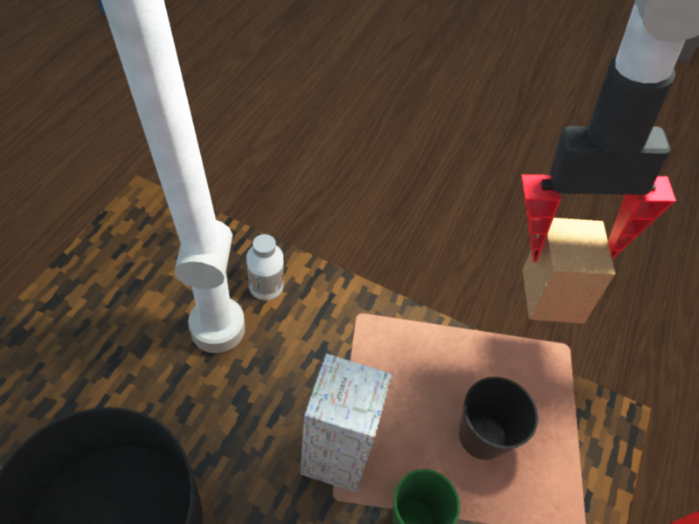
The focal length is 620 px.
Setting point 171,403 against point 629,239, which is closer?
point 629,239

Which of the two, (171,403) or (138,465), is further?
(171,403)

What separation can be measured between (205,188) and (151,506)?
15.06 inches

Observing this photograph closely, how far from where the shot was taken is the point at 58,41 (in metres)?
2.500

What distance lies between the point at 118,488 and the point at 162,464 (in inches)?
2.17

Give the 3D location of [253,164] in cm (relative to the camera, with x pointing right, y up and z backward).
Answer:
(-33.9, 34.5, -221.1)

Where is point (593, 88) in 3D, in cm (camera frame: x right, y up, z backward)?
(102.3, 72.7, -261.6)

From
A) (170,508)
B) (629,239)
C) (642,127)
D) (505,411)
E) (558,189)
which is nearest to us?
(642,127)

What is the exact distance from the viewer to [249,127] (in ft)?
7.589

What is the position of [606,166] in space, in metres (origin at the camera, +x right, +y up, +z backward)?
(0.232, 0.086, -0.562)

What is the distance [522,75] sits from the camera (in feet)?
8.614

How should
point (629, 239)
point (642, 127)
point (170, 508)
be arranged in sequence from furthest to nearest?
point (170, 508) → point (629, 239) → point (642, 127)

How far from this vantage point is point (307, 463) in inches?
28.31

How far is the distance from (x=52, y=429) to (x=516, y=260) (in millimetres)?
1660

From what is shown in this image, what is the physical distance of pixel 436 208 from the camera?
2.167 meters

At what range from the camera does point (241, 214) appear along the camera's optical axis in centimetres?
207.9

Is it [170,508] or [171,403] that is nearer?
[170,508]

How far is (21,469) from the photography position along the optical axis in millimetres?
658

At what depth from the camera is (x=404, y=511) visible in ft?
2.441

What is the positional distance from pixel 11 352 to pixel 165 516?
1.011ft

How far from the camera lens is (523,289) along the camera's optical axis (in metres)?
2.002

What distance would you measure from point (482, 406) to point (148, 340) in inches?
17.92

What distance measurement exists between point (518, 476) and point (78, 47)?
2.418 meters
